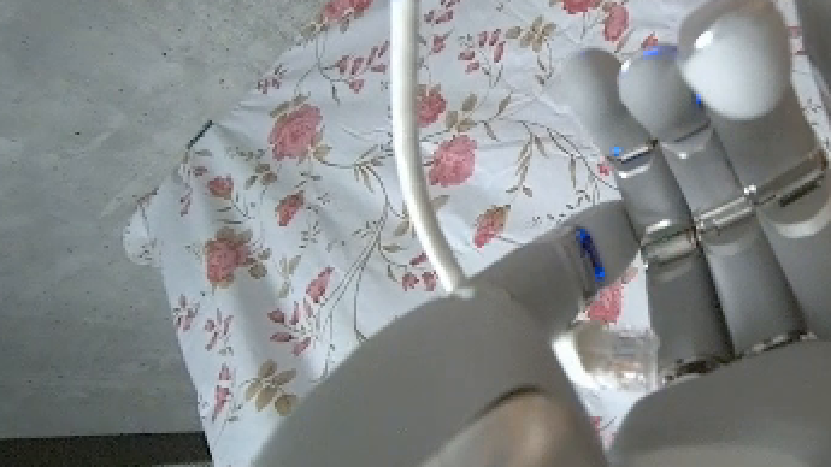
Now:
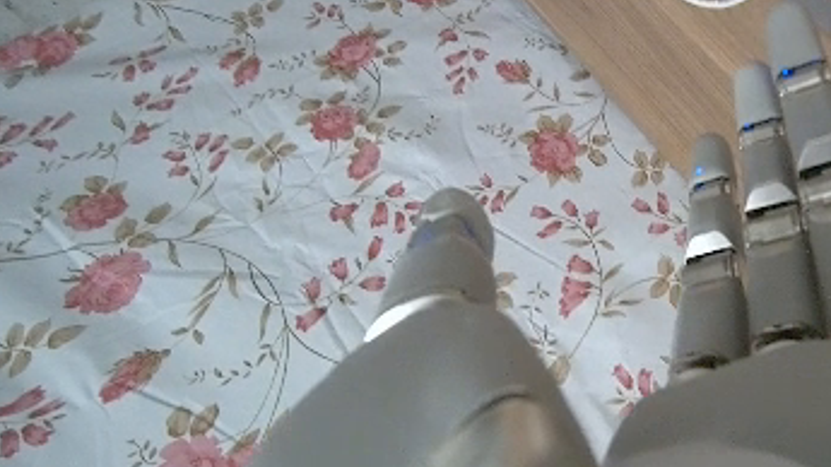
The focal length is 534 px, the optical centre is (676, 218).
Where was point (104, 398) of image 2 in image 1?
[477, 244]
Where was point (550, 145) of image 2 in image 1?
out of view
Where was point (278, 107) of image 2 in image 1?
out of view
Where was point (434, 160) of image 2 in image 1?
[678, 5]
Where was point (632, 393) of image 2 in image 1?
out of view
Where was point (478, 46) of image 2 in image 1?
out of view
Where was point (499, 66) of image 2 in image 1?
out of view
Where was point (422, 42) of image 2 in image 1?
out of view
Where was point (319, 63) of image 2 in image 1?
out of view
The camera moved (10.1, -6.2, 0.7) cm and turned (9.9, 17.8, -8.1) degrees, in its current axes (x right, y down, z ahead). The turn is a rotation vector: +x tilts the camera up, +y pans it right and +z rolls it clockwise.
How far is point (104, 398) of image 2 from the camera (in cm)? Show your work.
Same point in image 1: (477, 244)
Lens distortion: small, but non-square pixels can throw off triangulation
Depth ≈ 42.3 cm
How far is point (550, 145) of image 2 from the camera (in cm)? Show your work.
Same point in image 1: out of view, so can't triangulate
Depth ≈ 58.3 cm
